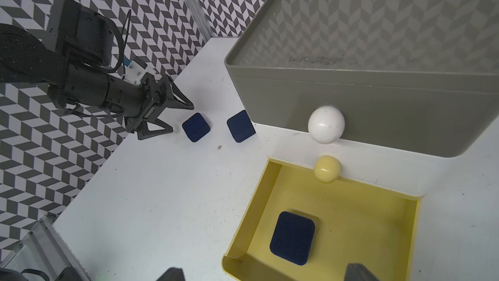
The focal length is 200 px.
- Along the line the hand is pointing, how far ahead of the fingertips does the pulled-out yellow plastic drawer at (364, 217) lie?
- The pulled-out yellow plastic drawer at (364, 217) is 15 centimetres ahead.
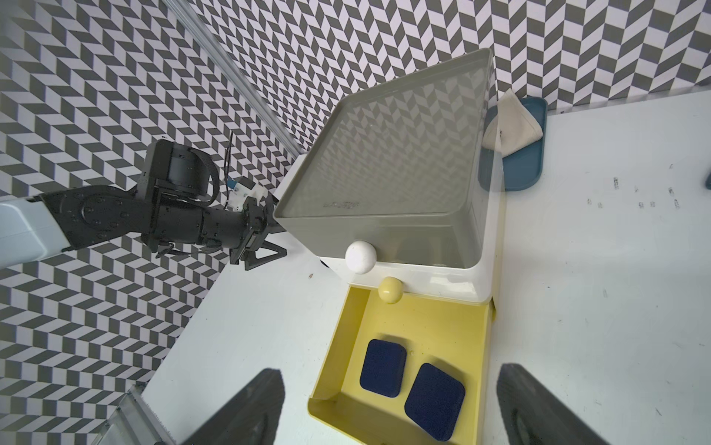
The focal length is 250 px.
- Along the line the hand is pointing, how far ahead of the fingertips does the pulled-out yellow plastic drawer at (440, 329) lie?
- The pulled-out yellow plastic drawer at (440, 329) is 18 centimetres ahead.
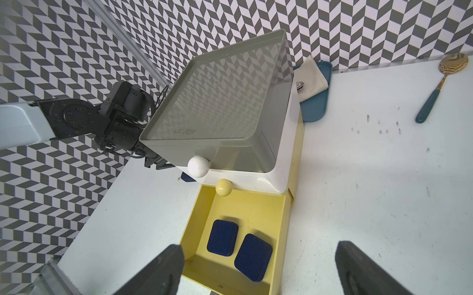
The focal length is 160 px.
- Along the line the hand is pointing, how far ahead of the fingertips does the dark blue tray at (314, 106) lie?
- The dark blue tray at (314, 106) is 37 centimetres ahead.
